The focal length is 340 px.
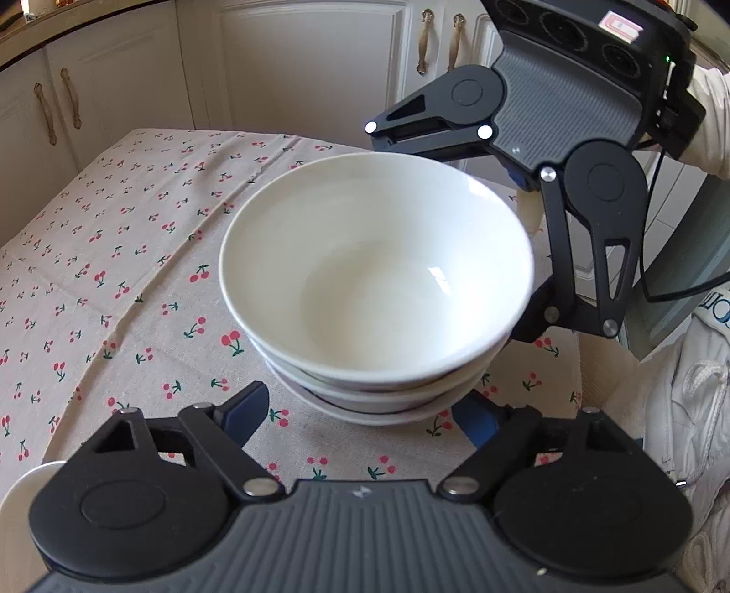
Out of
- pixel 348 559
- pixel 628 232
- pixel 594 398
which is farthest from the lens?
pixel 594 398

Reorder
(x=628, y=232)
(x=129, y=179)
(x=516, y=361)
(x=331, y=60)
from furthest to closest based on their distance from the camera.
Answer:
(x=331, y=60)
(x=129, y=179)
(x=516, y=361)
(x=628, y=232)

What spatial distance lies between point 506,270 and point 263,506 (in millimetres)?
103

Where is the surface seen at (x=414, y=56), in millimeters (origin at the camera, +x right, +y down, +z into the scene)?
(101, -479, 517)

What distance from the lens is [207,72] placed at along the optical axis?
0.639 metres

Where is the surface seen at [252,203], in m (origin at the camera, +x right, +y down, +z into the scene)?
(-0.044, -0.041, 0.126)

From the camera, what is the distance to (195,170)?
296 millimetres

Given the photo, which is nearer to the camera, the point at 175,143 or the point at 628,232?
the point at 628,232

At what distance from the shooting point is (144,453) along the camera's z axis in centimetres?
6.4

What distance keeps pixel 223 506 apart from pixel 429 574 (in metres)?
0.039

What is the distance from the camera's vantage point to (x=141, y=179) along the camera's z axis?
298 millimetres

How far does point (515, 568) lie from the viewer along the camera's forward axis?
0.038 meters

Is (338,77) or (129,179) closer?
(129,179)

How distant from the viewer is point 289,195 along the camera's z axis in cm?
13.8

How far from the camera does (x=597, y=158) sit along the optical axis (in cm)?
11.4

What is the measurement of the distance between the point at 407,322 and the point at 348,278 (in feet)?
0.110

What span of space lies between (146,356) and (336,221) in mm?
144

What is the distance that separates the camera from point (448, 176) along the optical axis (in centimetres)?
13.6

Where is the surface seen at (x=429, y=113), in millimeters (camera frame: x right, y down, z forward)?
(37, -105, 162)

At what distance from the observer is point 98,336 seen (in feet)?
0.607

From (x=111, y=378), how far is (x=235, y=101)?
786mm

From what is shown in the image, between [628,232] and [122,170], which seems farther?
[122,170]

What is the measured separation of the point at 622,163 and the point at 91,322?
0.330m
